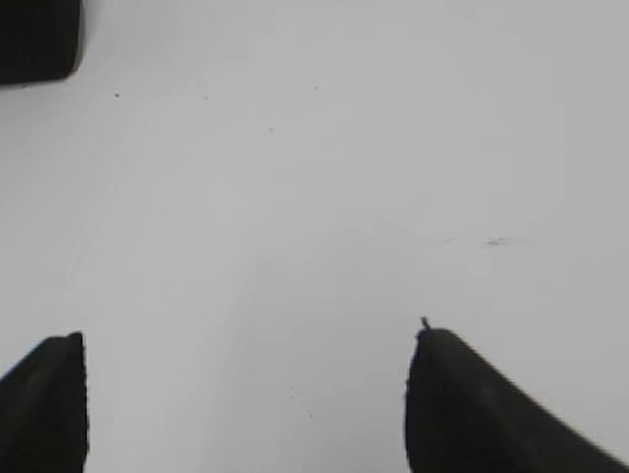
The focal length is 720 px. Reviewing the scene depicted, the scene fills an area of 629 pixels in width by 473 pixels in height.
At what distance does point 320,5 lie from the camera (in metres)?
0.49

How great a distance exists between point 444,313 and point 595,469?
11.47 inches

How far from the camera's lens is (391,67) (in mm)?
465

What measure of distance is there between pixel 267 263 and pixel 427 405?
26.9 centimetres

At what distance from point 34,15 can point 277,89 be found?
0.15 meters

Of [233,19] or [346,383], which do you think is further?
[233,19]

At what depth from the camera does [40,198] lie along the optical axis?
0.39 metres

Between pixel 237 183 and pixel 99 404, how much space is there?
0.14 meters

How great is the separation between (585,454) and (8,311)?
0.32 meters

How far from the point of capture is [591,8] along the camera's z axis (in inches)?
20.19

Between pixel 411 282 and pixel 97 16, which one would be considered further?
pixel 97 16

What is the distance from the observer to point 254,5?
19.17 inches

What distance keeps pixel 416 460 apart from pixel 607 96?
0.40m

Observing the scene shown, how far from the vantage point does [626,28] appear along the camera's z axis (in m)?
0.50

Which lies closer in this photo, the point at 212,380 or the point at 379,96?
the point at 212,380

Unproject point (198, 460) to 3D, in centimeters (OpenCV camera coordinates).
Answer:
(-5.2, 9.9, 31.7)

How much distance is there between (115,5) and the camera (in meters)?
0.47

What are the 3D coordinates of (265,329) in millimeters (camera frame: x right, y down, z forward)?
(-24, 46, 355)

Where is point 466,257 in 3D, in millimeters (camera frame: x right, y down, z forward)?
(80, 11, 390)

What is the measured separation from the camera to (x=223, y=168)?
0.41 metres

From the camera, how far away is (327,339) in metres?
0.36
